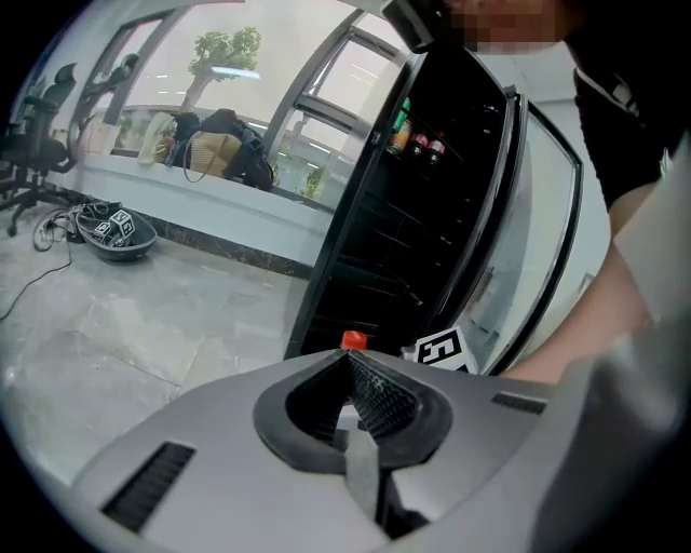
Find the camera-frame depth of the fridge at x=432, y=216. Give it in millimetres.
492 millimetres
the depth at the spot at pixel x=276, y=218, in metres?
0.749 metres
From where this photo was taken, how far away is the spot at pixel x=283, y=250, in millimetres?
819 millimetres
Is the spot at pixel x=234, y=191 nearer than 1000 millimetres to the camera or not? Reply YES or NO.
YES
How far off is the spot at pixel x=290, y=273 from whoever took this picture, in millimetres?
881 millimetres
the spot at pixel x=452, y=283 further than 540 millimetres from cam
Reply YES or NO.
NO
